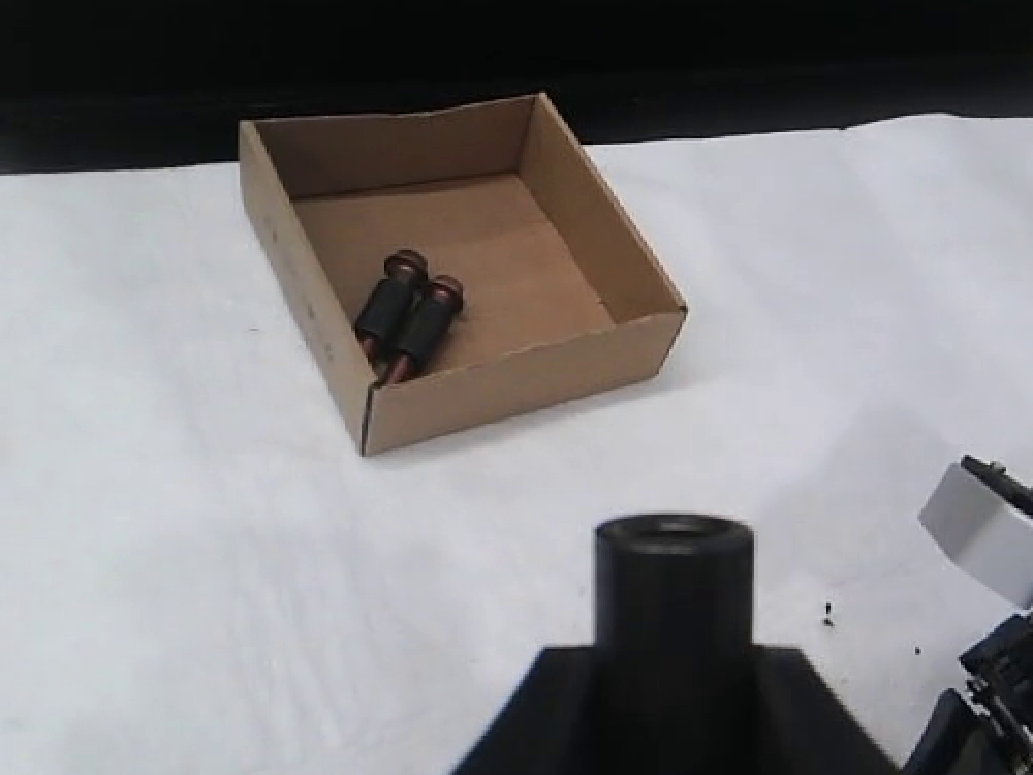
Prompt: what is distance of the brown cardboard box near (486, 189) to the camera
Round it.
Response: Around 53 centimeters.

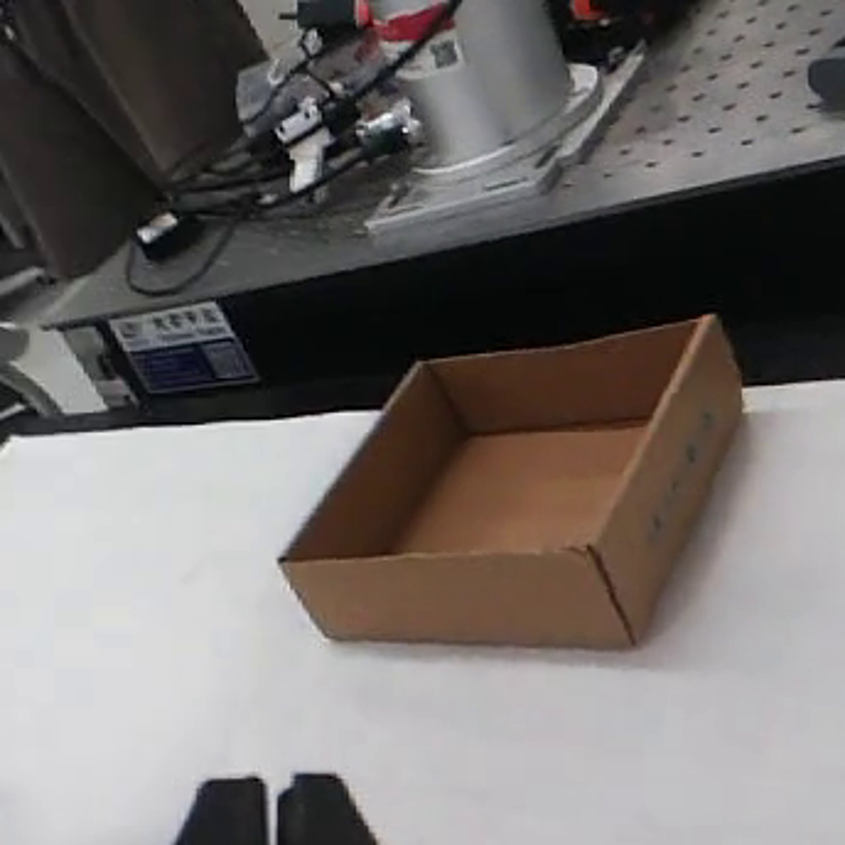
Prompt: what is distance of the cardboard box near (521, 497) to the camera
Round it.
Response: Around 56 centimeters.

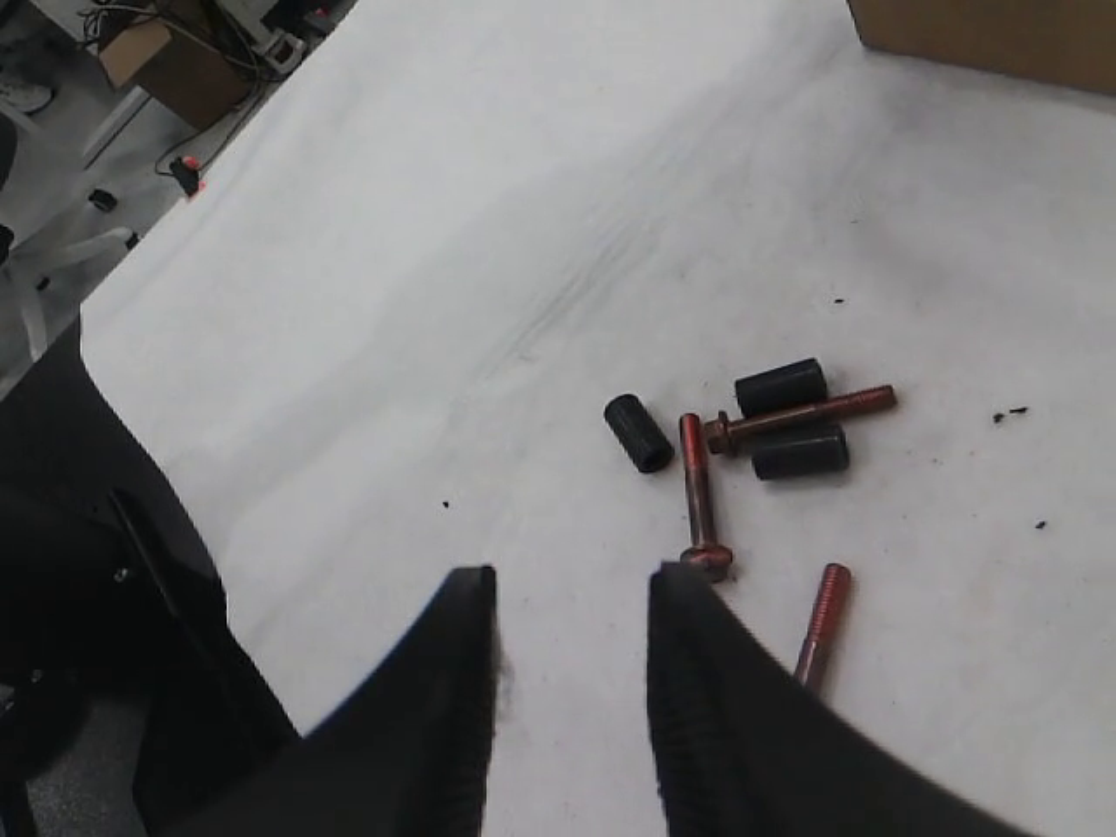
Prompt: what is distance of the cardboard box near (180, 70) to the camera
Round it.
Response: Around 209 centimeters.

